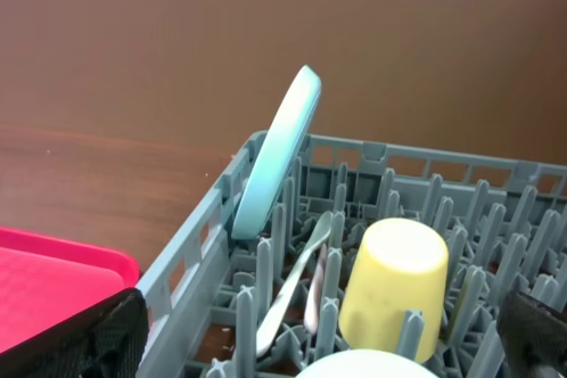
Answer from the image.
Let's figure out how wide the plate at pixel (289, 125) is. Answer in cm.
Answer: 2.4 cm
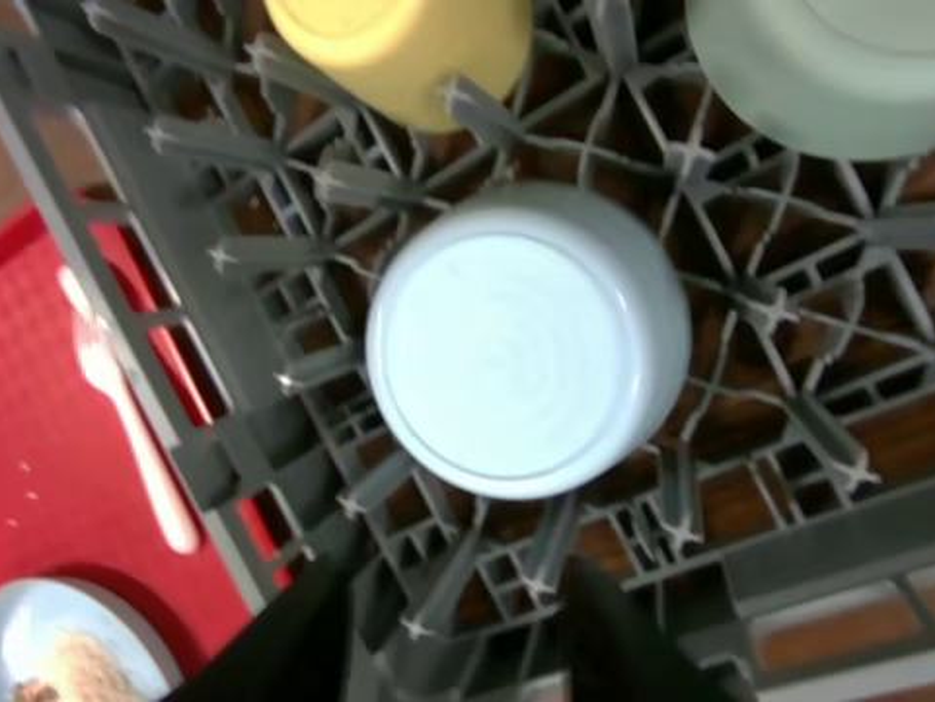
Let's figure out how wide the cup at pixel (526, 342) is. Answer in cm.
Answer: 10.9 cm
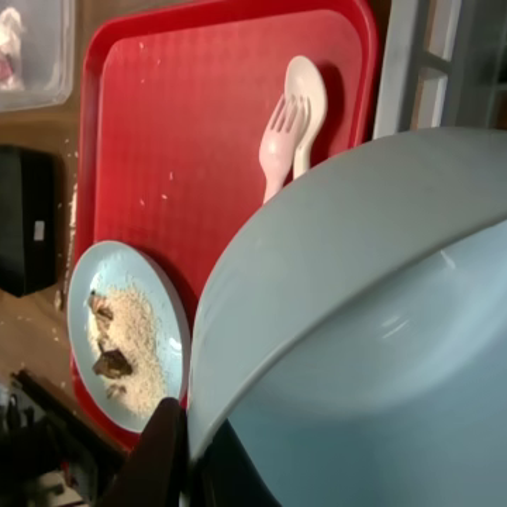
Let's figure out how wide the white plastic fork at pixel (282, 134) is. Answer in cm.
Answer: 2.4 cm
